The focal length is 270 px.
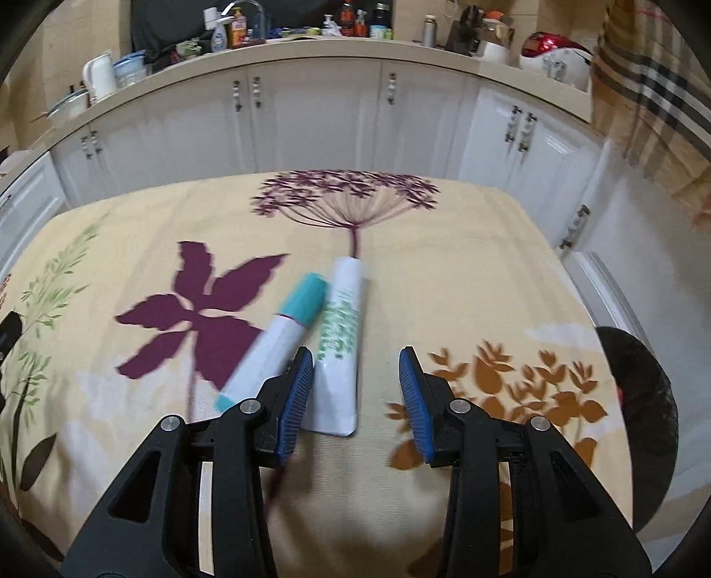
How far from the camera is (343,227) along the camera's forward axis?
0.660ft

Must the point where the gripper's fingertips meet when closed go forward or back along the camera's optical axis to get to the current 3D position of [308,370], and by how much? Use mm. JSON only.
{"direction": "back", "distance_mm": 21}

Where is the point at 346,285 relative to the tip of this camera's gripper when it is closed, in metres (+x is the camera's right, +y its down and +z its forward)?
(-0.007, -0.037, 0.017)

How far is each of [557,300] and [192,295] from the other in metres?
0.252

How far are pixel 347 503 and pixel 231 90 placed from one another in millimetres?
1025

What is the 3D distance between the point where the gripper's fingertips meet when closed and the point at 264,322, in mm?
58

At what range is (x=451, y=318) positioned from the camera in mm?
151

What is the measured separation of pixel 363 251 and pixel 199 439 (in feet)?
0.487

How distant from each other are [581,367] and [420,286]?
12.3 cm

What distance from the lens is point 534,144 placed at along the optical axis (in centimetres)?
52.7

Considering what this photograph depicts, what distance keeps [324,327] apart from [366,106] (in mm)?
899

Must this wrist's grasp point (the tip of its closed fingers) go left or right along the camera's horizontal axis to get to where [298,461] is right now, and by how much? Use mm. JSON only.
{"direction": "left", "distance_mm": 26}

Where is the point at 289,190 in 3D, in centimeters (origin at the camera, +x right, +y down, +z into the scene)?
(-6.1, -8.8, 23.5)

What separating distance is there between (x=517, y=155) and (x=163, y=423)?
85.3 centimetres

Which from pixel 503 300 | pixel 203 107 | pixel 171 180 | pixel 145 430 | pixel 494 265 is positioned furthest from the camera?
pixel 171 180

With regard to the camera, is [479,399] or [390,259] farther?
[390,259]

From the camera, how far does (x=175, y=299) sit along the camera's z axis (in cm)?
15.2

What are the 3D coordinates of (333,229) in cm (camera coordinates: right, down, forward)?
(-1.7, -4.3, 20.0)

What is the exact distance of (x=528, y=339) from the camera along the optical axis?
140 millimetres

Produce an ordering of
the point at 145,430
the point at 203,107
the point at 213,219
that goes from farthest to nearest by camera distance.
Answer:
the point at 203,107, the point at 213,219, the point at 145,430

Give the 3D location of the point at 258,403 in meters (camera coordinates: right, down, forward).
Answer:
(-0.031, 0.037, 0.077)

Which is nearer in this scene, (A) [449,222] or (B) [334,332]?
(B) [334,332]

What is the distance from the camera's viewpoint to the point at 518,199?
64.6cm

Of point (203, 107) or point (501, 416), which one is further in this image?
point (203, 107)

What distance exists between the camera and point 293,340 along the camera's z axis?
12.6cm

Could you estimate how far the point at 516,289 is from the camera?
0.544 feet

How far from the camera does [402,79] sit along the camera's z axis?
704mm
